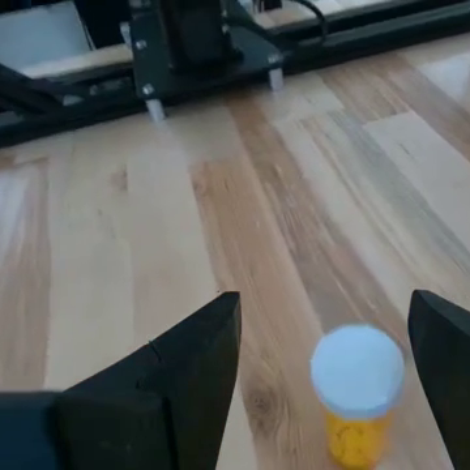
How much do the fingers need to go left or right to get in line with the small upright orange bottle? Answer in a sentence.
The left-right offset of the small upright orange bottle with respect to the end effector is 0.9 centimetres to the right.

